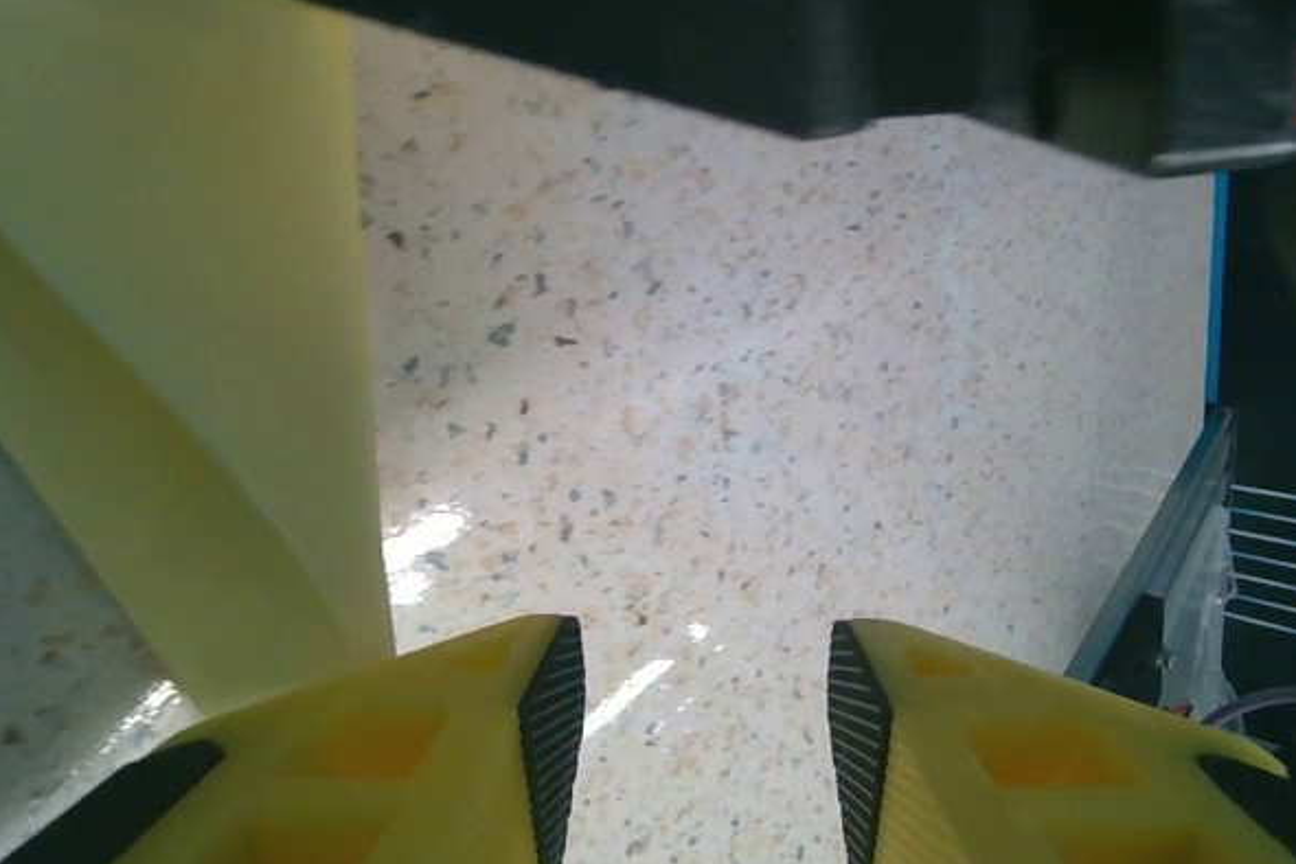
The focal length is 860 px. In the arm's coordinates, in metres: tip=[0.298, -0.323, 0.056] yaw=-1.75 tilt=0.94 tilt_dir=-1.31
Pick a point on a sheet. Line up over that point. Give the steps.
Sheet: at (191, 323)
Spot straight below the gripper: (463, 558)
Gap right in the image ≈ -0.034 m
Gap up in the image ≈ 0.037 m
Image right, in the arm's axes = (cos(yaw), sin(yaw)) = (cos(-1.75), sin(-1.75)) = (-0.178, -0.984)
Image up, in the arm's axes = (-sin(yaw), cos(yaw)) = (0.984, -0.178)
Move = gap right · image right + gap up · image up = -0.034 · (-0.178, -0.984) + 0.037 · (0.984, -0.178) = (0.042, 0.027) m
Target = tip + move = (0.298, -0.323) + (0.042, 0.027) = (0.340, -0.296) m
Length of the move = √(0.042² + 0.027²) = 0.050 m
Lined up before the move (within 0.02 m)? 0.050 ≥ 0.02, so no
